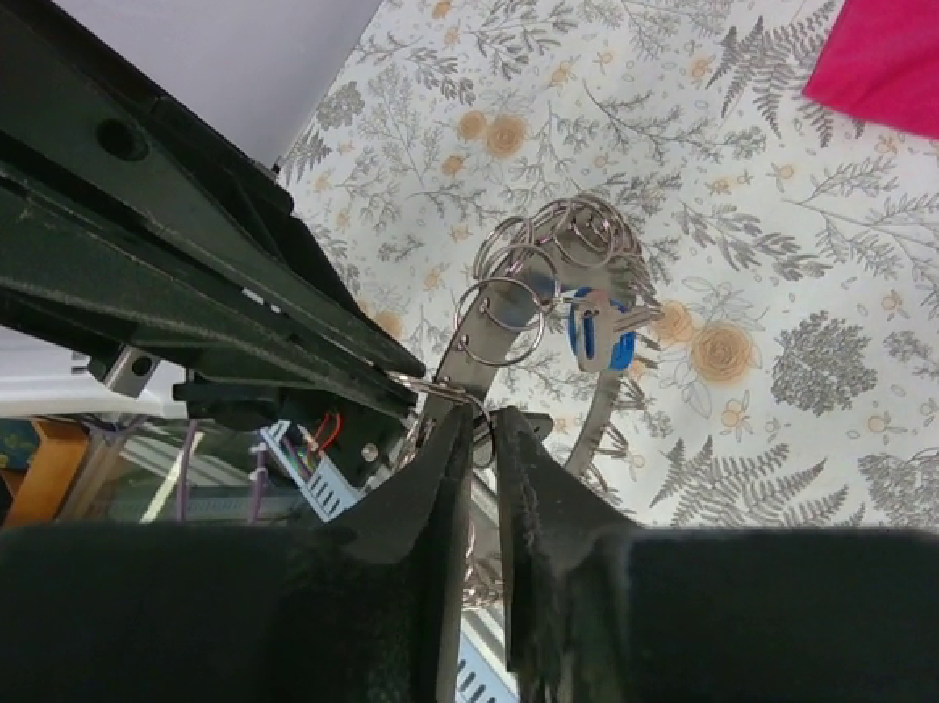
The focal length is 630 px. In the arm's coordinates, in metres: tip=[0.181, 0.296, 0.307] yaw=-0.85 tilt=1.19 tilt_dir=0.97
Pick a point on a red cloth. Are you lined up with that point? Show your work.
Red cloth: pixel (910, 54)
Where the gripper would land if lowered straight down: (495, 420)
Gap right in the image ≈ 0.123 m
Gap up in the image ≈ 0.239 m
Image right, in the arm's axes = (cos(yaw), sin(yaw)) = (cos(-0.85), sin(-0.85)) = (0.660, -0.751)
Image up, in the arm's axes = (-sin(yaw), cos(yaw)) = (0.751, 0.660)
Move = gap right × image right + gap up × image up = 0.123 × (0.660, -0.751) + 0.239 × (0.751, 0.660) = (0.261, 0.065) m
New position = tip + move = (0.181, 0.296) + (0.261, 0.065) = (0.442, 0.361) m
Length of the move = √(0.261² + 0.065²) = 0.269 m
Lined up (within 0.02 m)? 0.269 ≥ 0.02, so no
